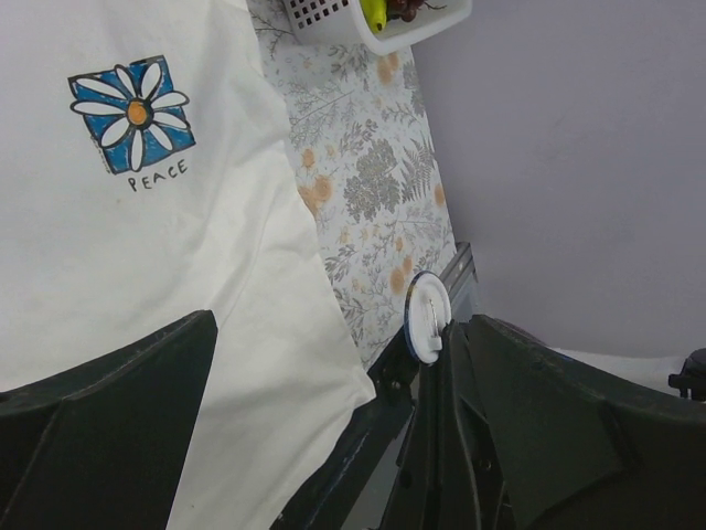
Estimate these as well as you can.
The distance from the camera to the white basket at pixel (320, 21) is 425 mm.
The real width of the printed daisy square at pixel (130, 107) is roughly 79 mm.
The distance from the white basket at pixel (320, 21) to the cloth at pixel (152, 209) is 253 mm.
